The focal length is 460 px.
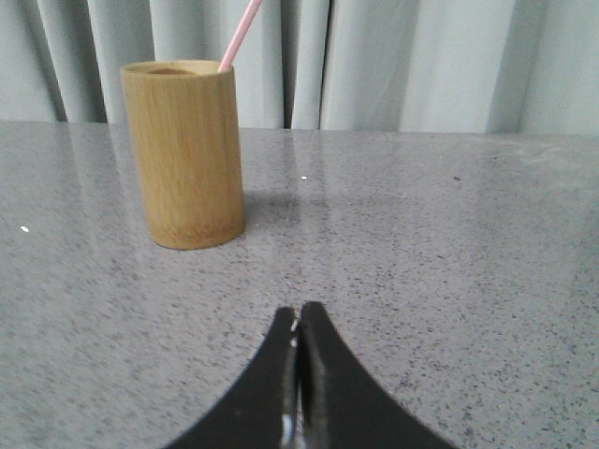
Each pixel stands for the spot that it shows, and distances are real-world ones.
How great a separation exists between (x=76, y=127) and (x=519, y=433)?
666 millimetres

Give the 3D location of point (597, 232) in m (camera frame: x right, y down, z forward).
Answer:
(0.247, 0.015, 0.381)

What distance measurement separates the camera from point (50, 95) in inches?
27.94

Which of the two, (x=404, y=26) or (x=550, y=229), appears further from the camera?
(x=404, y=26)

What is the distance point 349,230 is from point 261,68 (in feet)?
1.168

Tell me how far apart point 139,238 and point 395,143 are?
0.366m

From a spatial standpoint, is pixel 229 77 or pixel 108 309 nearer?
pixel 108 309

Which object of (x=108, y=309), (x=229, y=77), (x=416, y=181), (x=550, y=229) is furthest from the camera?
(x=416, y=181)

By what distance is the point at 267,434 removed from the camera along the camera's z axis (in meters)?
0.064

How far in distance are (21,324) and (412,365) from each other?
229 millimetres

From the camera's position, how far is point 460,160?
1.795 feet

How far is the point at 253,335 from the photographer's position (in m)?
0.268

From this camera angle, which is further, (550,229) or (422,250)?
(550,229)

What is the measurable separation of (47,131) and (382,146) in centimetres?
46.9

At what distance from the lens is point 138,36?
68.3cm

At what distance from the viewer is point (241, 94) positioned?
0.682 metres

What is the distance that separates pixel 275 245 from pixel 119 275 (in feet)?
0.380

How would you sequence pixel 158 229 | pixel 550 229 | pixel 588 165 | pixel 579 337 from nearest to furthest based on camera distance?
pixel 579 337 → pixel 158 229 → pixel 550 229 → pixel 588 165

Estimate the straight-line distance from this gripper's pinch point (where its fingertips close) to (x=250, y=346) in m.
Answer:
0.152

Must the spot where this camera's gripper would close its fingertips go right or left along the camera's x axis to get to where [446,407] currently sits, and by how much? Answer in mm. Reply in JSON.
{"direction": "right", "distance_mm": 69}

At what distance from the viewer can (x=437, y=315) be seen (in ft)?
0.930

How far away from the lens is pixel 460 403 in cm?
22.4

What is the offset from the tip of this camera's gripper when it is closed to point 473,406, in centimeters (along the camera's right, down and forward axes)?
(8.2, 6.0, 10.6)

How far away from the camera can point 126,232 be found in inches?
15.08

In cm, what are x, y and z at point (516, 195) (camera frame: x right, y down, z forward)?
(21.5, -1.8, 45.4)

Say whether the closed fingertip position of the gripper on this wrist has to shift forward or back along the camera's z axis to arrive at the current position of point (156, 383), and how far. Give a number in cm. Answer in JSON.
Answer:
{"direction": "forward", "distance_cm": 12.0}

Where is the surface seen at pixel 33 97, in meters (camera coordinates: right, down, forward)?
(-0.398, -0.175, 0.703)
